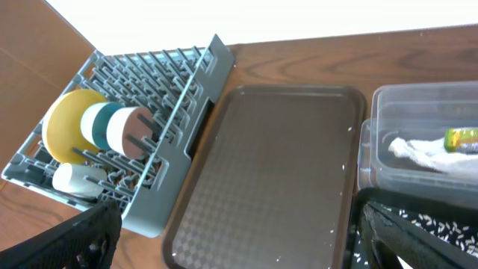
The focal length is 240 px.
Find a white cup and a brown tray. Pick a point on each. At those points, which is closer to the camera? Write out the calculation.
White cup: pixel (69, 182), depth: about 50.3 cm
Brown tray: pixel (261, 216), depth: about 41.1 cm
Compare the depths: 41.1 < 50.3
Closer: brown tray
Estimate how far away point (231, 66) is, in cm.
64.8
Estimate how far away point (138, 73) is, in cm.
70.2
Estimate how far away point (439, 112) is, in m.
0.34
